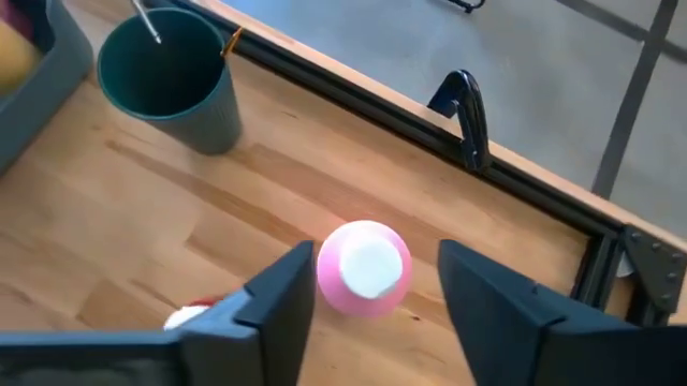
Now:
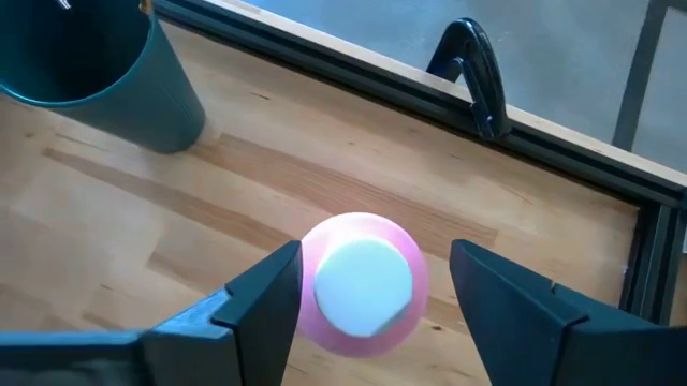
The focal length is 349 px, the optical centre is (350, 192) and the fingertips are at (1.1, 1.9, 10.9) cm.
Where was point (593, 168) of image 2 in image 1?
[554, 202]
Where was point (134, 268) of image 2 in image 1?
[174, 247]
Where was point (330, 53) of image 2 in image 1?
[349, 85]
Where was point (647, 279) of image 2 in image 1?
[587, 295]
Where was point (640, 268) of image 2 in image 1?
[583, 286]
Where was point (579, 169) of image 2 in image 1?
[543, 201]
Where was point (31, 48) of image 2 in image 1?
[130, 70]
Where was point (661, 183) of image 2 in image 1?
[607, 219]
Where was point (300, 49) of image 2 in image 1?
[325, 80]
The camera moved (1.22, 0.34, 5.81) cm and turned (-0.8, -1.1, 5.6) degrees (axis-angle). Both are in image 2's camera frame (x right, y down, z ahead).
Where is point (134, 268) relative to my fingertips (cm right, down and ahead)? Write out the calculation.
Same point in image 1: (174, 247)
Lens distortion: small
With the camera's turn undone = (174, 247) rotated by (0.8, 1.1, -5.6) degrees = (189, 258)
Parallax in x = 189 - 134 = 55 px
Pixels from centre = 189 - 350 = -161 px
Depth = (focal length · move right - pixels from centre · move ahead) / parallax = (349 · 1.22 - (-161) · 5.81) / 55 = (425.78 - (-935.41)) / 55 = 1361.19 / 55 = 24.7 cm
Right of the camera ≈ -15.5 cm
Down from the camera ≈ 5.5 cm
From the fingertips = (right, down, depth) - fingertips = (-15.5, 5.5, 24.7) - (1.1, 1.9, 10.9) = (-16.6, 3.6, 13.8) cm
Between the fingers? no
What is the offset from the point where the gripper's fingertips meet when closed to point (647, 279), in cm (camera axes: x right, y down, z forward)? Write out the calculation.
Same point in image 1: (587, 295)
Lens distortion: small
With the camera's turn undone = (587, 295) rotated by (0.8, 1.1, -5.6) degrees = (605, 267)
Parallax in x = 605 - 647 = -42 px
Pixels from centre = 605 - 350 = 255 px
Depth = (focal length · move right - pixels from centre · move ahead) / parallax = (349 · 1.22 - 255 · 5.81) / (-42) = (425.78 - 1481.55) / (-42) = -1055.77 / (-42) = 25.1 cm
Right of the camera ≈ 21.7 cm
Down from the camera ≈ 6.3 cm
From the fingertips = (right, down, depth) - fingertips = (21.7, 6.3, 25.1) - (1.1, 1.9, 10.9) = (20.6, 4.4, 14.2) cm
Between the fingers? no
